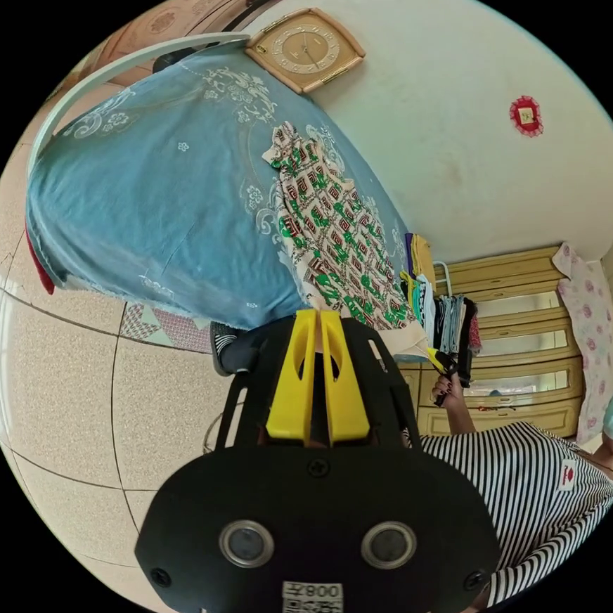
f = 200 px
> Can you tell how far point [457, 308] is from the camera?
1.067 metres
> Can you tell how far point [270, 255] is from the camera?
0.381 metres
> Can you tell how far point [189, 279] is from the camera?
0.297 metres
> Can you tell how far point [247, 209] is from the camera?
0.356 metres
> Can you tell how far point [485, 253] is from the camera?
1.500 metres
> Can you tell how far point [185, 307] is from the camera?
0.444 metres
